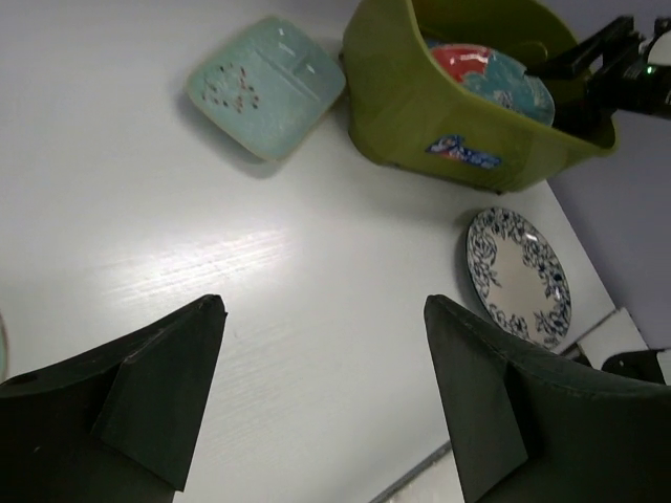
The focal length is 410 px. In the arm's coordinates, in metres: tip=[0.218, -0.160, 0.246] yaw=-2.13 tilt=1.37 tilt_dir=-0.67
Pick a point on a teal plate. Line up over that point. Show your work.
Teal plate: at (268, 84)
Going straight down, the gripper lands at: (194, 389)
Error right in the picture ≈ 0.031 m
Error up in the picture ≈ 0.351 m
Picture right, in the arm's axes = (cos(yaw), sin(yaw)) = (cos(-2.13), sin(-2.13)) = (-0.531, -0.848)
Picture up, in the arm's axes = (-sin(yaw), cos(yaw)) = (0.848, -0.531)
Move = error right · picture right + error up · picture up = 0.031 · (-0.531, -0.848) + 0.351 · (0.848, -0.531) = (0.281, -0.213) m
New position = tip + move = (0.218, -0.160) + (0.281, -0.213) = (0.499, -0.373) m
Distance to move = √(0.281² + (-0.213)²) = 0.353 m
Lined up before moving (within 0.02 m)? 0.353 ≥ 0.02, so no
